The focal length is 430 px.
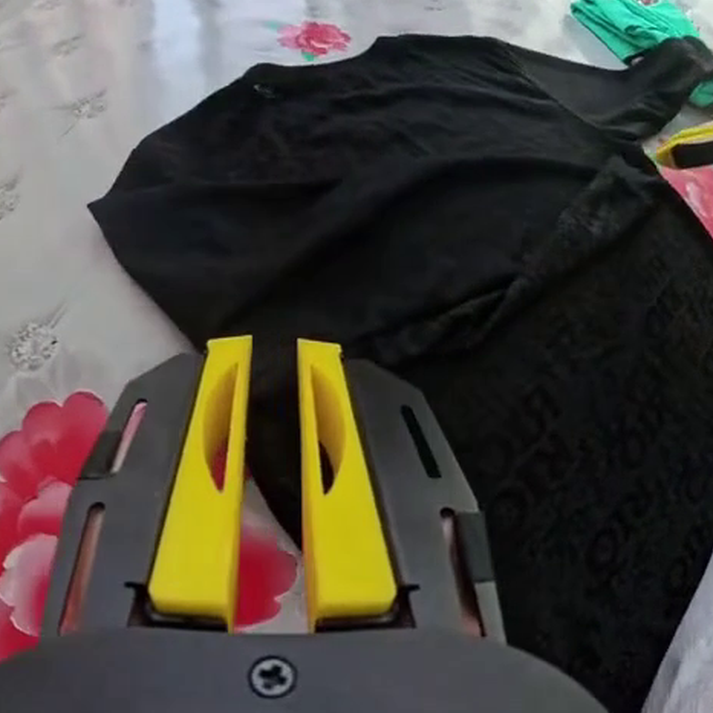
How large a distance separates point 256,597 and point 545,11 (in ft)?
2.768

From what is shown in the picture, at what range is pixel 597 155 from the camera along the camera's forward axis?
0.370 m

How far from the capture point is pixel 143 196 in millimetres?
254

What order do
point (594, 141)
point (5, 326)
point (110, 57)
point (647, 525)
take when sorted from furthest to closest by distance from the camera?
1. point (594, 141)
2. point (110, 57)
3. point (647, 525)
4. point (5, 326)

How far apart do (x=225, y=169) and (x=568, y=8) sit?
75.1 centimetres

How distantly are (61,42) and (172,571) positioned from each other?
520 millimetres

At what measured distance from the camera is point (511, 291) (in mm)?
281

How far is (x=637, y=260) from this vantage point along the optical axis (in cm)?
33.1

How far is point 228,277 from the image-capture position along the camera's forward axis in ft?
0.801

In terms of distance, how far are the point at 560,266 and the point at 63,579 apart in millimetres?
335

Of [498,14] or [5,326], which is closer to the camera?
[5,326]

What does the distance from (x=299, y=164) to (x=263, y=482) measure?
0.710 ft

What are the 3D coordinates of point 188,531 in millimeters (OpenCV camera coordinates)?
(-28, 31, 67)

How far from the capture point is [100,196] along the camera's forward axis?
0.251 m

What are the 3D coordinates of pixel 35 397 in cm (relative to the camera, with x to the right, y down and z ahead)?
(-17.9, 2.5, 19.8)

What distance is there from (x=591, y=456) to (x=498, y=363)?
3.50 inches

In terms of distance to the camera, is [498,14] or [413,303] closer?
[413,303]

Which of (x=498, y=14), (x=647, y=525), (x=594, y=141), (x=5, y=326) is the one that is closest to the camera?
(x=5, y=326)

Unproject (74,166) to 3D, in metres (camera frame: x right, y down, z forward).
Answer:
(-0.207, -0.144, 0.256)

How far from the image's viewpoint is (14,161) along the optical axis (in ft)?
0.815

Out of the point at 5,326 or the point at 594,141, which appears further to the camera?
the point at 594,141

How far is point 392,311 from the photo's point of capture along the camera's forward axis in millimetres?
251

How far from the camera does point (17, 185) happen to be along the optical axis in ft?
0.792
